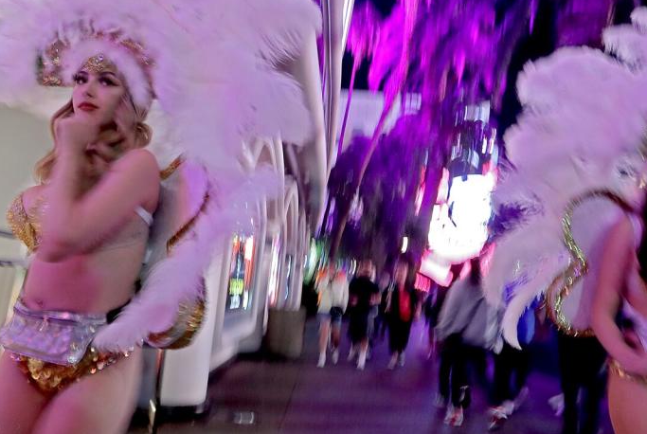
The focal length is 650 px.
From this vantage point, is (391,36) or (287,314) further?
(391,36)

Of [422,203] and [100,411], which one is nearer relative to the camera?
[100,411]

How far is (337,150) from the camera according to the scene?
1355 cm

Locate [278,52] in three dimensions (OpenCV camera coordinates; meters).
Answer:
(-0.12, -0.43, 1.71)

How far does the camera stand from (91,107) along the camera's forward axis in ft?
5.51

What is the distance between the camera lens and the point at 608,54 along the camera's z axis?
2526mm

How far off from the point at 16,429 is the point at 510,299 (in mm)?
1867

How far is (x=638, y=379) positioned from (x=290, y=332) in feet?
28.0

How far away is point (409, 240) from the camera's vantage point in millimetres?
20504

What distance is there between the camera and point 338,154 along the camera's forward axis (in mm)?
15640

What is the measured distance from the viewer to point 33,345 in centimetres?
159

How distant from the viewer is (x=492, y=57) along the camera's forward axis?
34.8 feet

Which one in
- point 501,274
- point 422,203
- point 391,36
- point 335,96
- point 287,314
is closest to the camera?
point 501,274

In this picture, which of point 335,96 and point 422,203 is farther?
point 422,203

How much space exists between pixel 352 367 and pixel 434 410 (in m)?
3.32

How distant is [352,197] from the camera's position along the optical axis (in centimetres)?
1732

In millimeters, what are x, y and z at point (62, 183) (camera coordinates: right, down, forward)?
(-617, -80, 1560)

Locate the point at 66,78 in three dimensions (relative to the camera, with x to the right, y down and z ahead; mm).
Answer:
(-688, -373, 1757)

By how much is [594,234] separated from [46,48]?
1885 millimetres

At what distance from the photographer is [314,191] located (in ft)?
40.0

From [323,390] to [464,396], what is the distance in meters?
1.89

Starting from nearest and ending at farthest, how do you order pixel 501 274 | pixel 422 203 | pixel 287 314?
pixel 501 274
pixel 287 314
pixel 422 203

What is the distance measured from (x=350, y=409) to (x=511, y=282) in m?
4.49
